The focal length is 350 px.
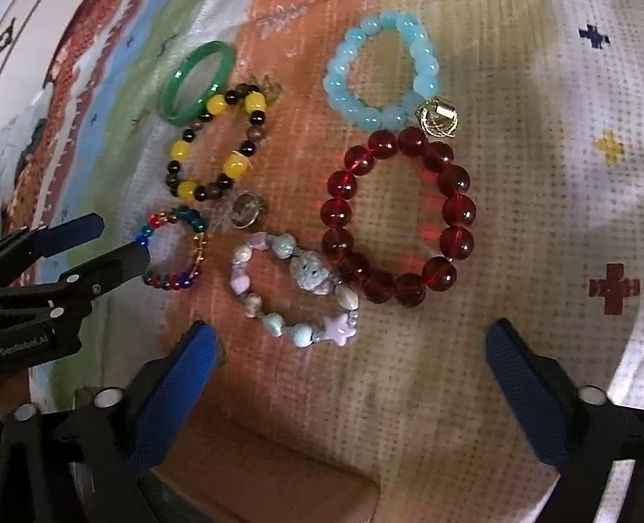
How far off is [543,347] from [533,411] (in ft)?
0.130

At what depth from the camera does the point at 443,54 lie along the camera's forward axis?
13.6cm

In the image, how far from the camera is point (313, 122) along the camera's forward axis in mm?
168

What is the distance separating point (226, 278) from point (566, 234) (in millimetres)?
162

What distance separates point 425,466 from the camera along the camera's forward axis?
118 millimetres

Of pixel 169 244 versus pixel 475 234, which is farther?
pixel 169 244

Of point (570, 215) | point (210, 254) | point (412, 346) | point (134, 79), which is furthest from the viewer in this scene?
point (134, 79)

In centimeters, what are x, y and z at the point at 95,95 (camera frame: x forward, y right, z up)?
(35.0, -31.0, 20.9)

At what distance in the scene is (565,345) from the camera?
9.8 cm

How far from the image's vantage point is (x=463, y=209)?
124 mm

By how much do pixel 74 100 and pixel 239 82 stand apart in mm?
421

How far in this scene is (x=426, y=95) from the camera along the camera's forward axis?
0.451ft

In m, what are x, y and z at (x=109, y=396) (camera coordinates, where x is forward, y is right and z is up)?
(0.070, -0.054, -0.035)

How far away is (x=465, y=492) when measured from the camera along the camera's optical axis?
4.11 inches

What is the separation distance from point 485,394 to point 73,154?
0.487 metres

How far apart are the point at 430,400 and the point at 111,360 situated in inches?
9.06

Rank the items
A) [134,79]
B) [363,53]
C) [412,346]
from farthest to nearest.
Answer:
1. [134,79]
2. [363,53]
3. [412,346]

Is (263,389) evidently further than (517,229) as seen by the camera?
Yes

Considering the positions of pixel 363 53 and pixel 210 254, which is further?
pixel 210 254

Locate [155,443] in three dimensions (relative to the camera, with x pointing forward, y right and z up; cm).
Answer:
(7.1, -4.2, -4.6)

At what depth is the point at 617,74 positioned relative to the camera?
0.091 m

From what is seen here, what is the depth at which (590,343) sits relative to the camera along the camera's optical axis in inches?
3.62

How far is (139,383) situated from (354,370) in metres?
0.089
